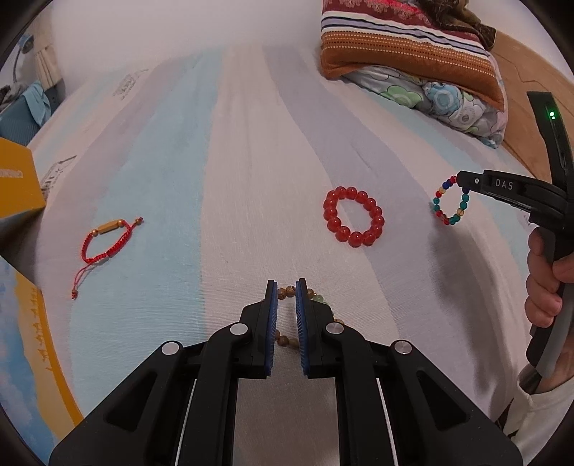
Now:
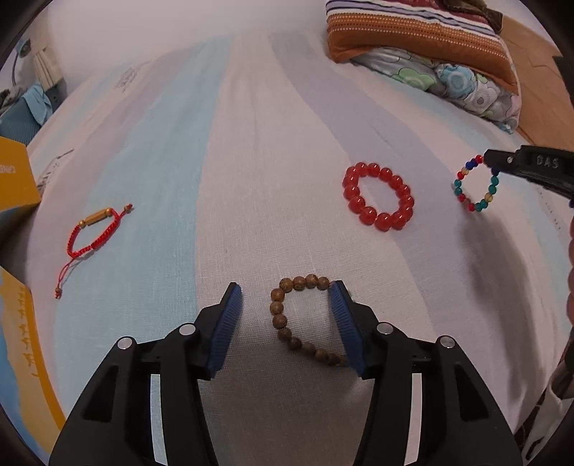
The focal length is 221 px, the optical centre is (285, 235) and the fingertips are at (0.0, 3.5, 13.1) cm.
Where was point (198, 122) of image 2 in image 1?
[196, 138]
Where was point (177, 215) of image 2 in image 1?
[183, 229]
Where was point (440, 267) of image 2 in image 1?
[405, 276]
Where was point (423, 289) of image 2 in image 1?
[388, 294]
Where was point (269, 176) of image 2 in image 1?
[260, 196]
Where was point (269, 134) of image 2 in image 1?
[261, 156]
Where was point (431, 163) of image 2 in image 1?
[406, 184]
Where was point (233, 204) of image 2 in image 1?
[230, 220]
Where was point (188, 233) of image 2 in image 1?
[194, 245]
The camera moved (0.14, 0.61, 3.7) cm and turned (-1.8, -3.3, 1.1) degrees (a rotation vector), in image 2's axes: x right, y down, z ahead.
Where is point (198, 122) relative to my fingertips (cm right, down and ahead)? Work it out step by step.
Match in image 1: (196, 138)
Lens distortion: too large to triangulate
Depth ≈ 26.5 cm
Right of the camera ≈ -12.3 cm
Down from the camera ≈ -16.1 cm
From the fingertips = (right, down, depth) - fingertips = (-12.3, -16.1, 26.5) - (0.0, 3.5, 13.1) = (-12.3, -19.6, 13.4) cm
Between the fingers? no
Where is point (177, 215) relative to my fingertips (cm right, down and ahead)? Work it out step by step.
Match in image 1: (183, 229)
Lens distortion: small
Corrected for the turn = (183, 229) rotated by (1.8, 3.3, -1.1) degrees = (198, 224)
Shift in x = 198 - 177 = 21 px
Pixels from centre = 198 - 285 = -87 px
Depth = (focal length · move right - pixels from centre · move ahead) / shift = (221 · 0.14 - (-87) · 3.7) / 21 = (30.94 - (-321.9)) / 21 = 352.84 / 21 = 16.8 cm
Right of the camera ≈ -9.0 cm
Down from the camera ≈ -1.6 cm
From the fingertips = (right, down, depth) - fingertips = (-9.0, -1.6, 16.8) - (0.0, 3.5, 13.1) = (-9.0, -5.1, 3.7) cm
Between the fingers? no
